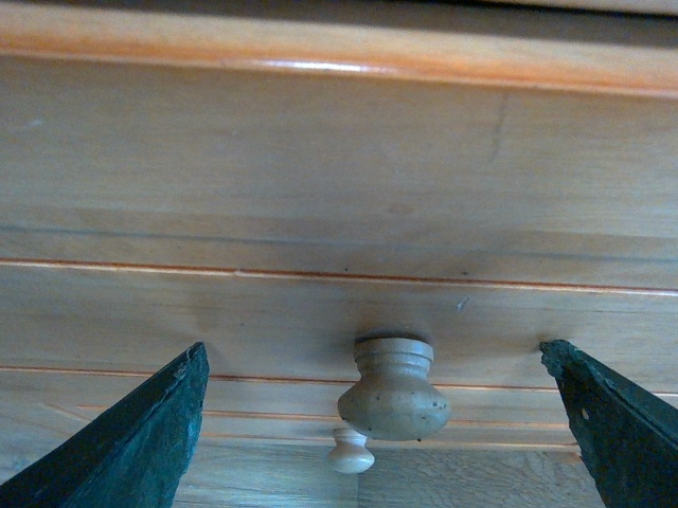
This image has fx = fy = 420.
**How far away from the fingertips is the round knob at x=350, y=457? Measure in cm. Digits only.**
14.1

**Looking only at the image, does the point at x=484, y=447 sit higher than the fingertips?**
no

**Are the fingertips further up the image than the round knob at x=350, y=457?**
yes

